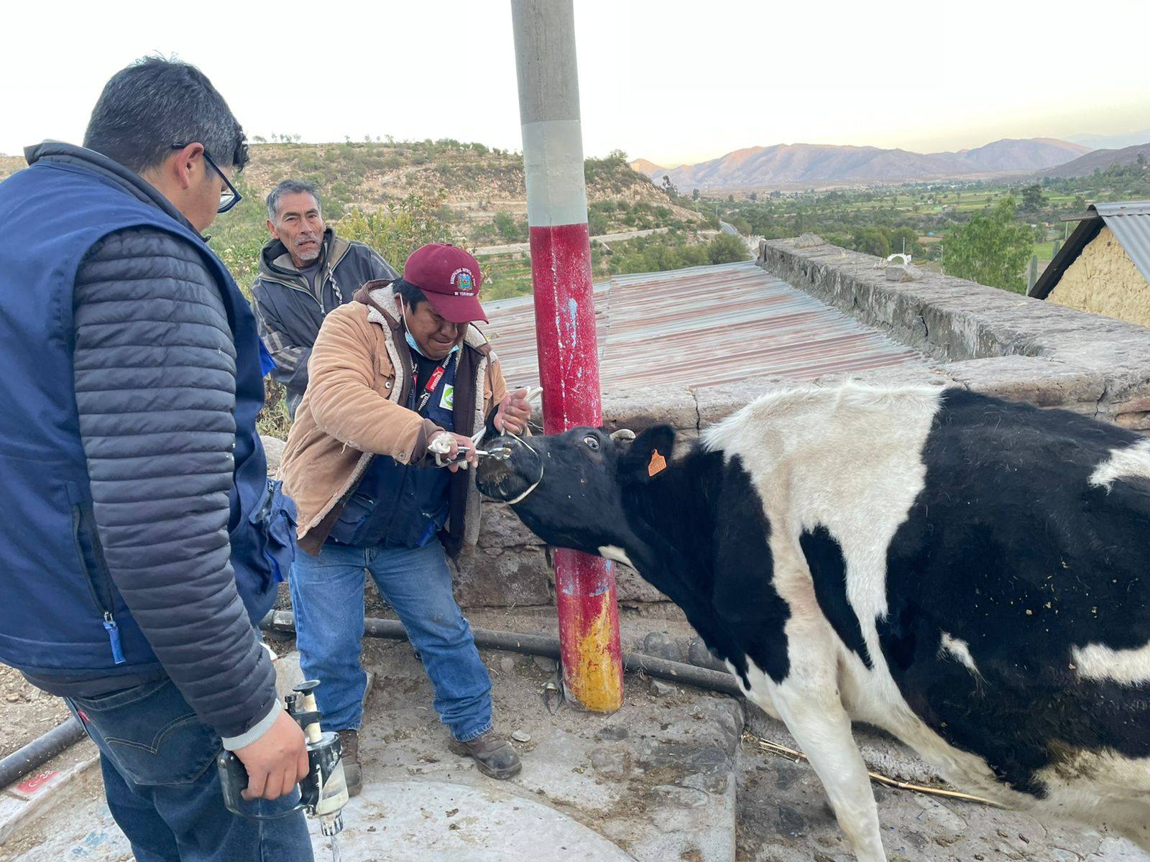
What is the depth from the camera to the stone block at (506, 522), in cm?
428.1
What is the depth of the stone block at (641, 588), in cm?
437.1
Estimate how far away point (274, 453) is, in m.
5.74
